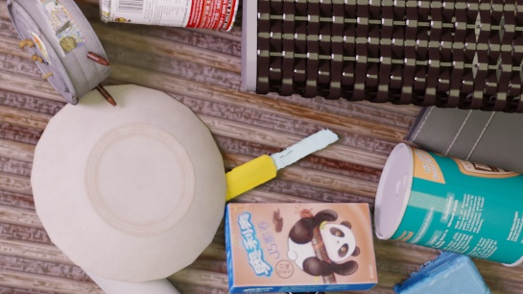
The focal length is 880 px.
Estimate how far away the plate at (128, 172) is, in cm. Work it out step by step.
Endpoints: (128, 84), (128, 282)
Actual size: about 18.6 cm
Size in the image = 282 - 84 = 198 px
Depth = focal length * actual size / size in the image = 880 * 18.6 / 198 = 82.7 cm
